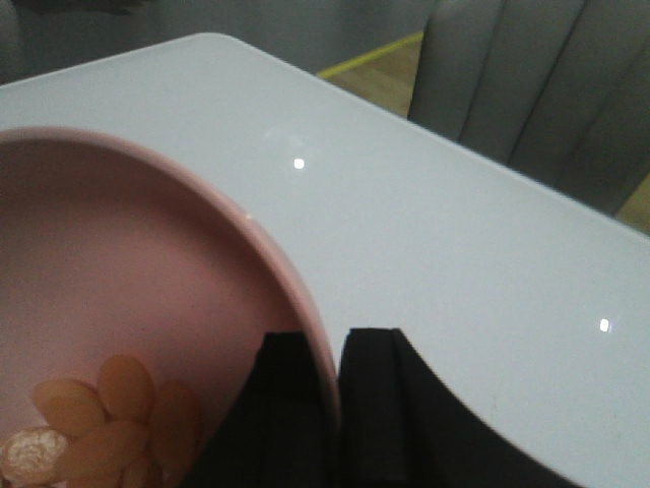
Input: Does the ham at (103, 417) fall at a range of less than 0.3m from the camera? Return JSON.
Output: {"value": true}
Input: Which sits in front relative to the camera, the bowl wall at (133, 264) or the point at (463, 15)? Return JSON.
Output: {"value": "bowl wall at (133, 264)"}
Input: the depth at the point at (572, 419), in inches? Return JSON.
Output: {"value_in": 14.0}
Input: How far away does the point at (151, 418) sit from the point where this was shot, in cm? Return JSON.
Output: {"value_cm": 15.8}
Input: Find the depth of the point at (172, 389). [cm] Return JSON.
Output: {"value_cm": 15.9}
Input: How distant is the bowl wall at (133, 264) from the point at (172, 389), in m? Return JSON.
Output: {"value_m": 0.042}
